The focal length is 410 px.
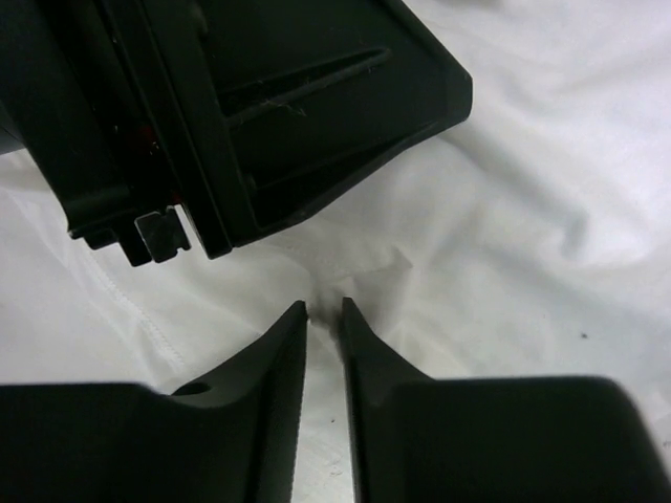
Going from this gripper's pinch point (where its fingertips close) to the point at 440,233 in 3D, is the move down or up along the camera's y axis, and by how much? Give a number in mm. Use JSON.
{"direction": "up", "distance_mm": 27}

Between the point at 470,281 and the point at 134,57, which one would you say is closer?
the point at 134,57

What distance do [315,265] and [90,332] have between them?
0.387 ft

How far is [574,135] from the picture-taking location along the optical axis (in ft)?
0.441

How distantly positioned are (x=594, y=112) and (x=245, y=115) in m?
0.116

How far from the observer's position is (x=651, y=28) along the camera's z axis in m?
0.125

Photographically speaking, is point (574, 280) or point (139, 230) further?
point (574, 280)

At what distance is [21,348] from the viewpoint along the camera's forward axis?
0.207 meters

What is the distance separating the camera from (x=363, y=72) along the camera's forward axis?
0.091 m

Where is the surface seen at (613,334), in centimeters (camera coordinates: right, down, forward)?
(9.5, 2.7, 14.0)

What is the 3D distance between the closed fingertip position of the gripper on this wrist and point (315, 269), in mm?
20

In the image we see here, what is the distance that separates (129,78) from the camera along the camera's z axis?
0.198 feet

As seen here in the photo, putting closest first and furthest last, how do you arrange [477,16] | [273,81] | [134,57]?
[134,57] → [273,81] → [477,16]

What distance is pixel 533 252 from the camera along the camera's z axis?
143 mm

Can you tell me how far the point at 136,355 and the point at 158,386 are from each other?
0.057 feet

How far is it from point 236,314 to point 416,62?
4.76 inches

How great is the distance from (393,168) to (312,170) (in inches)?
2.60

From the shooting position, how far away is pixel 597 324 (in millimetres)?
141

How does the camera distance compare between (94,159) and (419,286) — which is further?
(419,286)

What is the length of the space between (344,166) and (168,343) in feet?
0.440

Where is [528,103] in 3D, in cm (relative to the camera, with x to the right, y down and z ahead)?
(6.4, -5.1, 13.6)

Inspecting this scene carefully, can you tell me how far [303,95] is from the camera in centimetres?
8.3

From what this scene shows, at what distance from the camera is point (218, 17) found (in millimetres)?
73

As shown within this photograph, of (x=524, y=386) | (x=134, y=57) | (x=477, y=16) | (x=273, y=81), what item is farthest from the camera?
(x=477, y=16)

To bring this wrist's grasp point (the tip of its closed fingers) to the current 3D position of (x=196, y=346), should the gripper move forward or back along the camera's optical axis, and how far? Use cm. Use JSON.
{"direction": "forward", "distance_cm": 3.2}

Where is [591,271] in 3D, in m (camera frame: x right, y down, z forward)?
(0.087, 0.006, 0.139)

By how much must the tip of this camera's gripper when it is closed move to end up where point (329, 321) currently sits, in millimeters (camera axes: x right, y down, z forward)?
(2, 7, 15)
